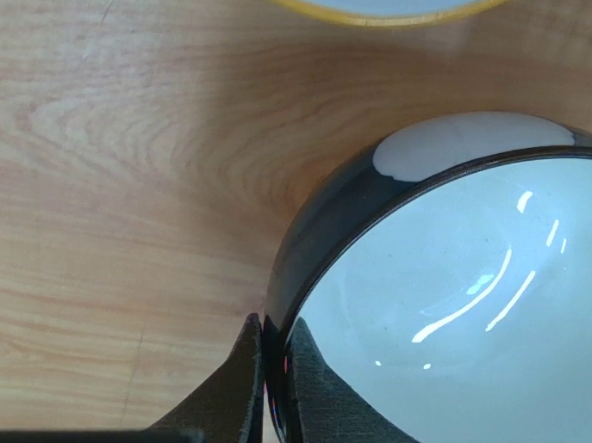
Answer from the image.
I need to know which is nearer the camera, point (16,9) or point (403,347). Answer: point (16,9)
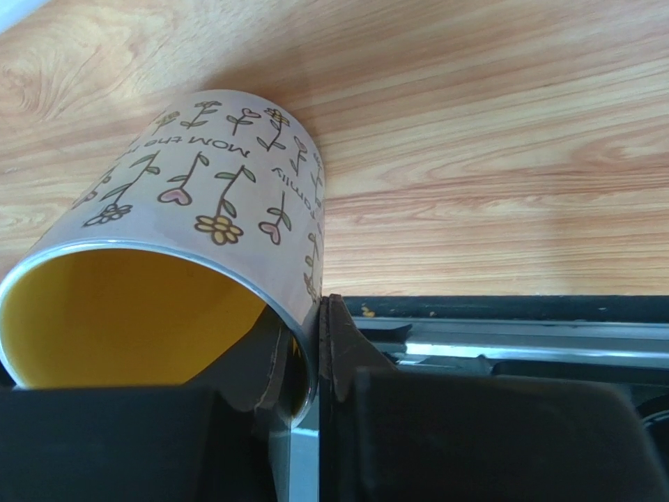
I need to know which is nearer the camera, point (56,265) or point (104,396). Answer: point (104,396)
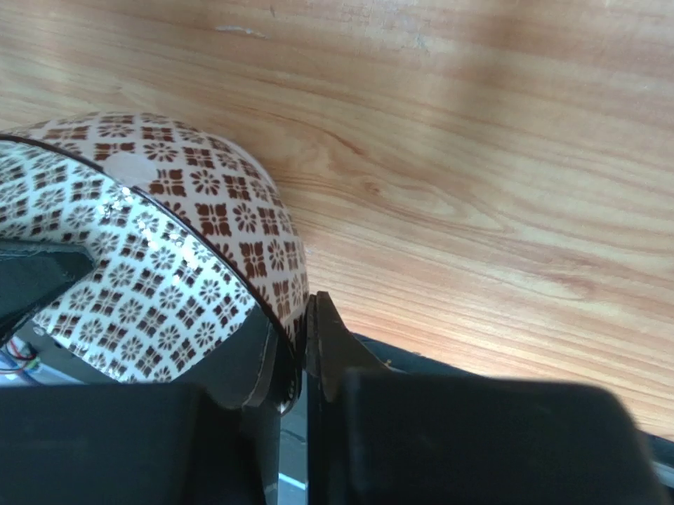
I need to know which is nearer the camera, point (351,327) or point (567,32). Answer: point (567,32)
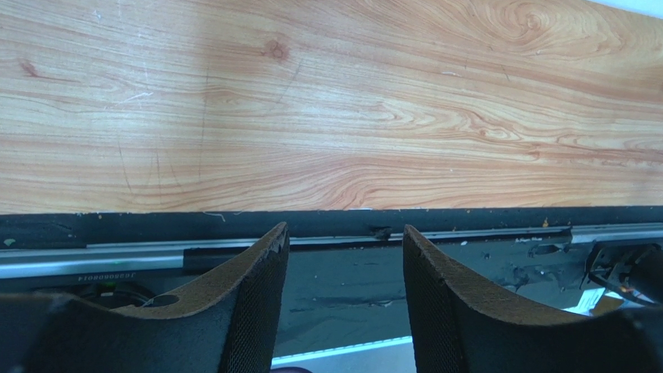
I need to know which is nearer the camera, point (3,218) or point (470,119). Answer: point (3,218)
